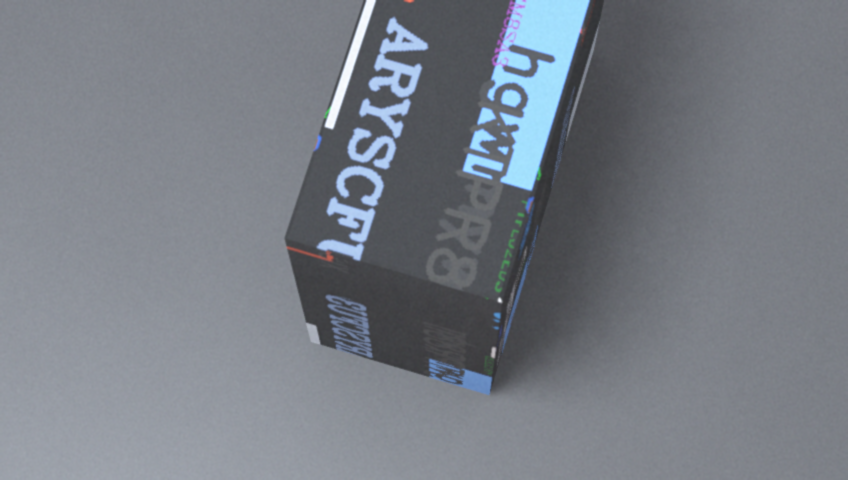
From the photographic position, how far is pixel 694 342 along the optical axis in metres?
0.508

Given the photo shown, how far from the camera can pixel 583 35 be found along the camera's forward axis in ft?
1.412

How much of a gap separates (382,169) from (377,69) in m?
0.020

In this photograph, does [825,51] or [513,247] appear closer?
[513,247]

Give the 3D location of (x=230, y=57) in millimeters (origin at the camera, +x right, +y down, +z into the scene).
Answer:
(-47, -44, 527)

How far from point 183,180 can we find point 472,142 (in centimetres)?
11.9

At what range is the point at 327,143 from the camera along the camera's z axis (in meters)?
0.421

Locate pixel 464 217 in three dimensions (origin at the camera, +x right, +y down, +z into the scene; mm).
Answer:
(8, -4, 417)

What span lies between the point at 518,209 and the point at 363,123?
3.5 centimetres

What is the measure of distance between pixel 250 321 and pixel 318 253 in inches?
3.67

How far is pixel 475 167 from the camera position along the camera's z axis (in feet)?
1.377

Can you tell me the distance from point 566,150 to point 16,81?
0.440ft

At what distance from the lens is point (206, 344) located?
20.03 inches

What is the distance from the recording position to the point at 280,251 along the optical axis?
1.688ft

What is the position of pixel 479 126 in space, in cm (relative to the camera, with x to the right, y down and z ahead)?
(1.1, -2.2, 42.2)

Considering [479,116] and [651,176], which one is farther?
[651,176]

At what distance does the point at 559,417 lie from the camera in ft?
1.653

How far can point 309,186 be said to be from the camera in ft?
1.374

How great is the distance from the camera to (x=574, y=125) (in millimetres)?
522

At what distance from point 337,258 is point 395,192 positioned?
0.056 feet

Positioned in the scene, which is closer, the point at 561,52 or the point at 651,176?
the point at 561,52
